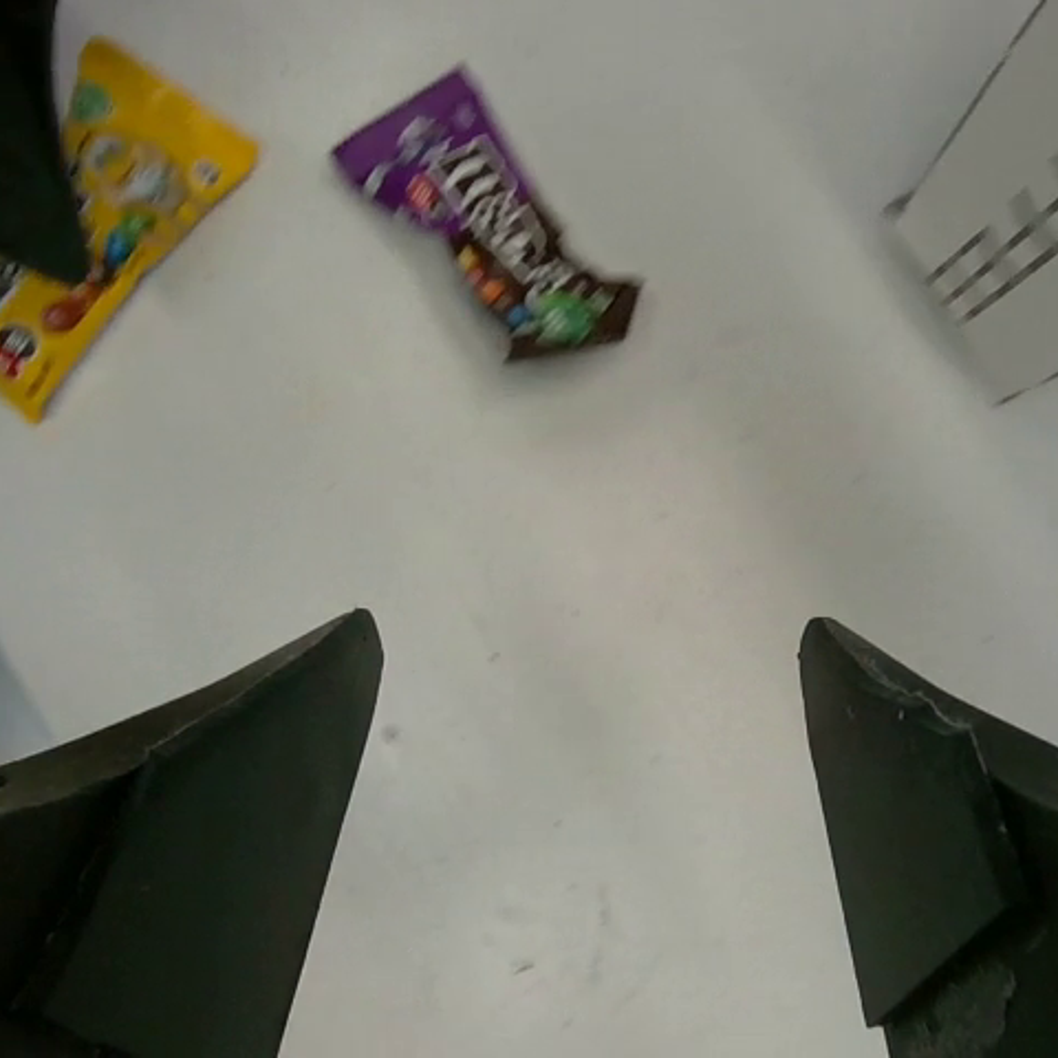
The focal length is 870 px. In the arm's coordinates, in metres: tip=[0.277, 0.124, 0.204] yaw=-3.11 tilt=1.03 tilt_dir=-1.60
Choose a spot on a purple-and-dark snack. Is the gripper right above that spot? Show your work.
Purple-and-dark snack: pixel (435, 159)
Spot straight below the gripper: (560, 650)
Error right in the picture ≈ -0.050 m
Error up in the picture ≈ 0.180 m
Picture right, in the arm's axes = (cos(yaw), sin(yaw)) = (cos(-3.11), sin(-3.11)) = (-1.000, -0.032)
Picture up, in the arm's axes = (-sin(yaw), cos(yaw)) = (0.032, -1.000)
Move = error right × picture right + error up × picture up = -0.050 × (-1.000, -0.032) + 0.180 × (0.032, -1.000) = (0.056, -0.178) m
New position = tip + move = (0.277, 0.124) + (0.056, -0.178) = (0.333, -0.054) m
Length of the move = √(0.056² + (-0.178)²) = 0.187 m
Lined up (within 0.02 m)? 0.187 ≥ 0.02, so no
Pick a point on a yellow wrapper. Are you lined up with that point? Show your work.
Yellow wrapper: pixel (155, 159)
Spot straight below the gripper: (560, 650)
Error right in the picture ≈ -0.153 m
Error up in the picture ≈ 0.179 m
Picture right, in the arm's axes = (cos(yaw), sin(yaw)) = (cos(-3.11), sin(-3.11)) = (-1.000, -0.032)
Picture up, in the arm's axes = (-sin(yaw), cos(yaw)) = (0.032, -1.000)
Move = error right × picture right + error up × picture up = -0.153 × (-1.000, -0.032) + 0.179 × (0.032, -1.000) = (0.159, -0.174) m
New position = tip + move = (0.277, 0.124) + (0.159, -0.174) = (0.436, -0.050) m
Length of the move = √(0.159² + (-0.174)²) = 0.236 m
Lined up (within 0.02 m)? 0.236 ≥ 0.02, so no
